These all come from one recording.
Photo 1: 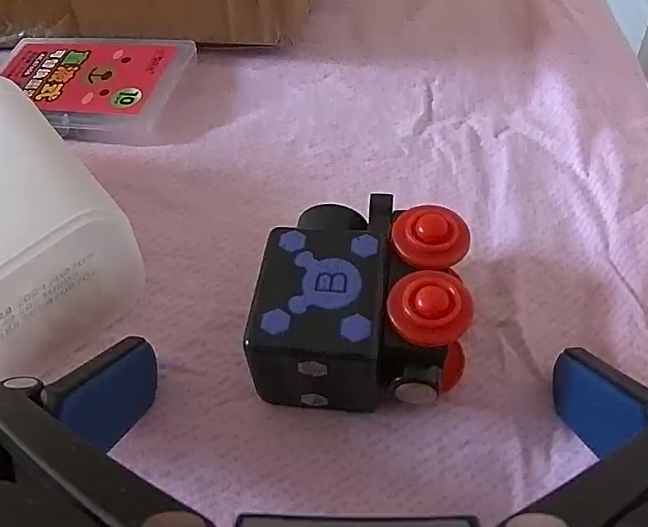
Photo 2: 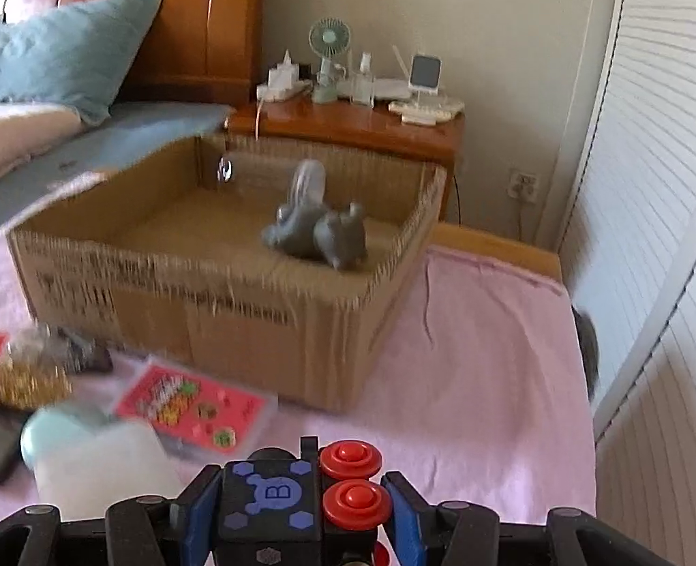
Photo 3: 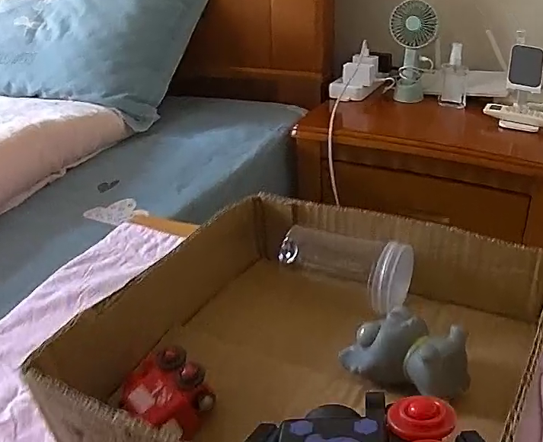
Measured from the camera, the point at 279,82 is 1.180 m away.
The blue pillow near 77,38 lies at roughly 1.110 m from the camera.
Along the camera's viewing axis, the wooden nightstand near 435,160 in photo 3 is 0.912 m out.
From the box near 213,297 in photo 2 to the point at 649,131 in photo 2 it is 0.843 m.
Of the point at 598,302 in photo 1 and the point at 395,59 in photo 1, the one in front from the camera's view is the point at 598,302 in photo 1.
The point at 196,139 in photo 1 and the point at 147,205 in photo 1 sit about 0.034 m from each other.
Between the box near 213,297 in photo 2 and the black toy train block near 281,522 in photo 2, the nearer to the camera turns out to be the black toy train block.
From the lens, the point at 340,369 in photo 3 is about 0.353 m away.
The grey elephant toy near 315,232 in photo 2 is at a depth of 0.372 m.
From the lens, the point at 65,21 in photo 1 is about 0.235 m away.
